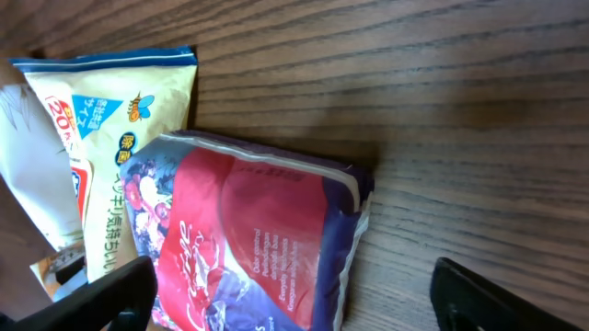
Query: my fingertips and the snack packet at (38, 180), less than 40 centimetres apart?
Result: Yes
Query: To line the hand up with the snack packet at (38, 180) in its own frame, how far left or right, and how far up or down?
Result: Left 20.2 centimetres, down 3.8 centimetres
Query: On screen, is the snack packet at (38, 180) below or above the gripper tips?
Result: Above
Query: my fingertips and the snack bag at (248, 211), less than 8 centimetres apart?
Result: Yes
